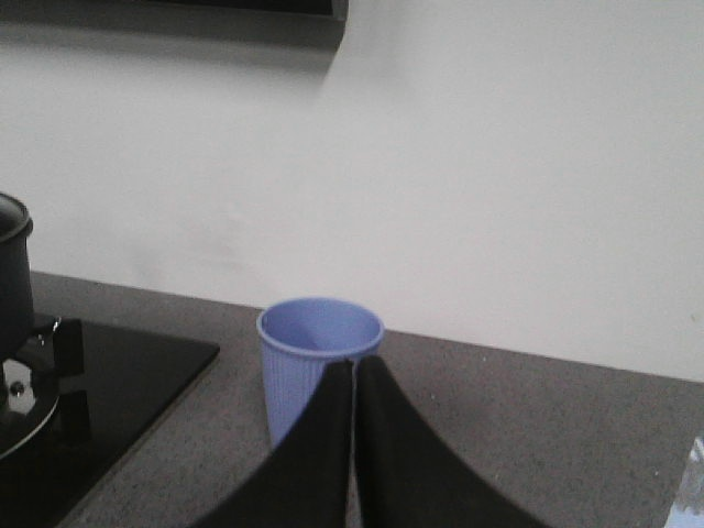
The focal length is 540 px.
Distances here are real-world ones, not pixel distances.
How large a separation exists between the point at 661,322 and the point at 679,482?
17.4cm

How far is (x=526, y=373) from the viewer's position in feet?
1.680

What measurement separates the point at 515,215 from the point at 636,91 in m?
0.144

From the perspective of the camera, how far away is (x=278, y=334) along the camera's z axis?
14.46 inches

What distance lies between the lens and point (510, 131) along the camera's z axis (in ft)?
1.633

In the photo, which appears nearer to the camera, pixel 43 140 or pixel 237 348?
pixel 237 348

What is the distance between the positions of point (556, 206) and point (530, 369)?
157mm

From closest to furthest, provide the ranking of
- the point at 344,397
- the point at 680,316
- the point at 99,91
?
1. the point at 344,397
2. the point at 680,316
3. the point at 99,91

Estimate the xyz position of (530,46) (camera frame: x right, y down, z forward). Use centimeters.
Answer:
(15.2, -17.9, 47.3)

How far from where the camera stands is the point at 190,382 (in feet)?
1.503

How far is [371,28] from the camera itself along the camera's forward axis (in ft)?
1.639

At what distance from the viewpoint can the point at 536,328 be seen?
1.816ft

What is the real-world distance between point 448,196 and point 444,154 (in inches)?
1.61

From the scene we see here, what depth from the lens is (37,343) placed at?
1.313 ft

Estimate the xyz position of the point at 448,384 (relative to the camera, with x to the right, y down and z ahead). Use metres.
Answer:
(0.083, 0.119, 0.488)

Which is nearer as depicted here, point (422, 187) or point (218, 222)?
point (422, 187)

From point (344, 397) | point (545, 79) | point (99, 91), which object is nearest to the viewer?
point (344, 397)

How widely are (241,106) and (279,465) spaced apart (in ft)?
1.716

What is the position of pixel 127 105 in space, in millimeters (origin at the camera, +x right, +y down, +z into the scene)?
(-241, -155, 571)

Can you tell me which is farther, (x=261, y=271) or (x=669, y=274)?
(x=261, y=271)

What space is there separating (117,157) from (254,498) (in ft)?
1.969

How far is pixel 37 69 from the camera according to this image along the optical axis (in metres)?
0.578

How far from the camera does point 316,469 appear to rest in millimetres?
67
